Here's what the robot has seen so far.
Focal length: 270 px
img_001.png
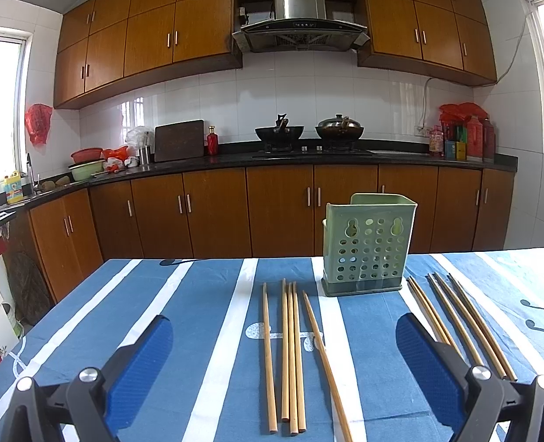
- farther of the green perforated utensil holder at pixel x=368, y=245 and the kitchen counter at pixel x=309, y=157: The kitchen counter
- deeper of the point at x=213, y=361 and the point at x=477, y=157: The point at x=477, y=157
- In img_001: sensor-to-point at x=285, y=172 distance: 1.46 m
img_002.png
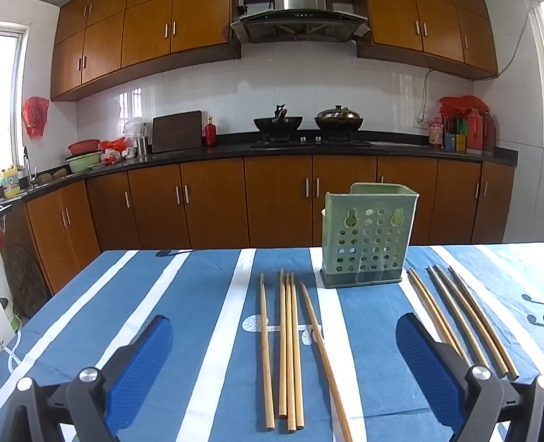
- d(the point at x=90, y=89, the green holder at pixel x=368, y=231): 2.40 m
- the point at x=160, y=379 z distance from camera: 0.22 m
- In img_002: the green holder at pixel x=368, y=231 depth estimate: 0.35 m
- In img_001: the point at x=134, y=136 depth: 1.92 m
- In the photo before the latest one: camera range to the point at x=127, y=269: 0.50 m
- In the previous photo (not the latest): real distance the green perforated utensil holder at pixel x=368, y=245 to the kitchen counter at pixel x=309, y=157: 1.13 m
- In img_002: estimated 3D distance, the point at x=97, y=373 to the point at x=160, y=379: 0.21 m
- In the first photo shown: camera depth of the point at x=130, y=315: 0.35 m
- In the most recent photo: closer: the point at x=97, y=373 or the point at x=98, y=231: The point at x=97, y=373
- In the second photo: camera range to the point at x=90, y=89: 1.66 m
